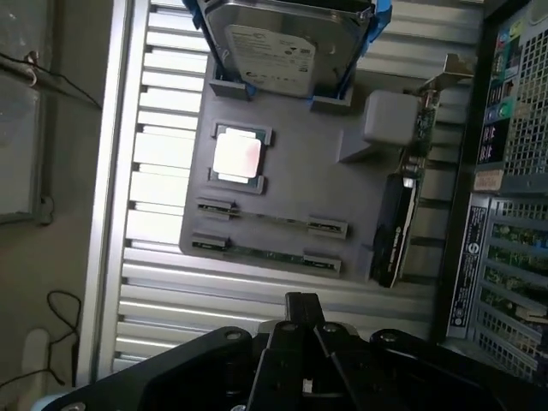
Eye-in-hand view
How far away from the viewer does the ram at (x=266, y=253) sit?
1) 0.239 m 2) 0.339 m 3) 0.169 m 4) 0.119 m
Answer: 2
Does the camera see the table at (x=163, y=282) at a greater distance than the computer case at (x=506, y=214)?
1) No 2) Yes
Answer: 2
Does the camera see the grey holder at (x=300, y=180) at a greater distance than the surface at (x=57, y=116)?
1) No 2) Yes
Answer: 1
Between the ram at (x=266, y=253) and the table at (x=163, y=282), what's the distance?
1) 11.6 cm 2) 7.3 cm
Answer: 1
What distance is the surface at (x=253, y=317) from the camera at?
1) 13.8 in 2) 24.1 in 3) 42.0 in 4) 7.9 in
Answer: 1
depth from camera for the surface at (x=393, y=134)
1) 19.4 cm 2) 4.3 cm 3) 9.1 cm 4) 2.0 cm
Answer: 1
